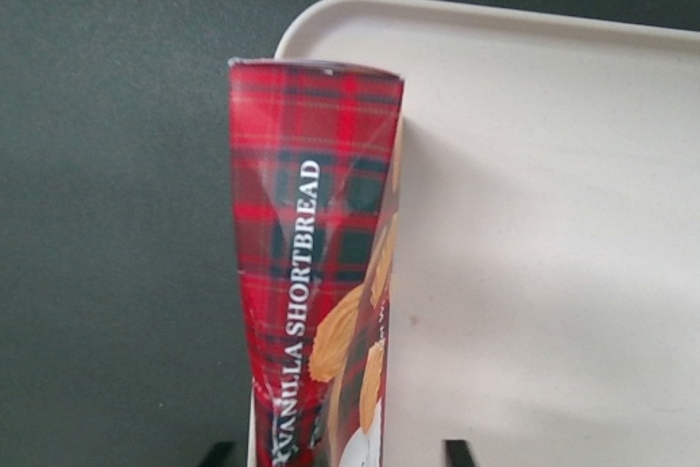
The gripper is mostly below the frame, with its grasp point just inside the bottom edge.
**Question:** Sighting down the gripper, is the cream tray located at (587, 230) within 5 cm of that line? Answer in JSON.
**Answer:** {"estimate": false}

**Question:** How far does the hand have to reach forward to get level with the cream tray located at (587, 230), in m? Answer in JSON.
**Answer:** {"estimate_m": 0.075}

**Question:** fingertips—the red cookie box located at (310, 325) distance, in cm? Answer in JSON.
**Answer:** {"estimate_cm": 6.0}

